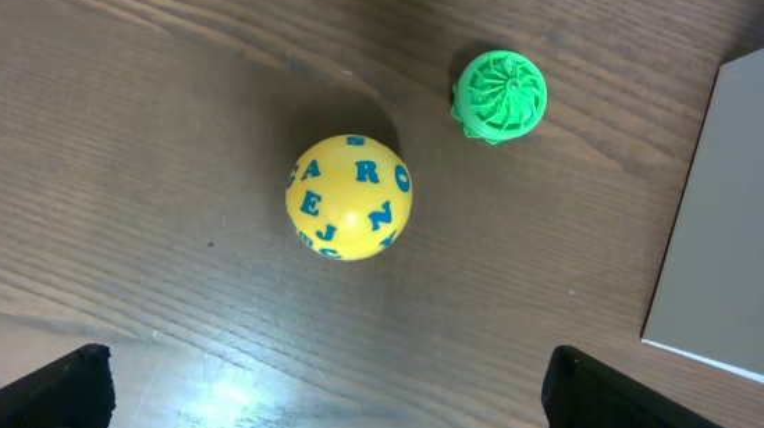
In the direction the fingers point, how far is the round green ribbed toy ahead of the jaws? Around 18.4 centimetres
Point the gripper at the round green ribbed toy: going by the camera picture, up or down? Up
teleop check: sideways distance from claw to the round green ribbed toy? 10.1 centimetres right
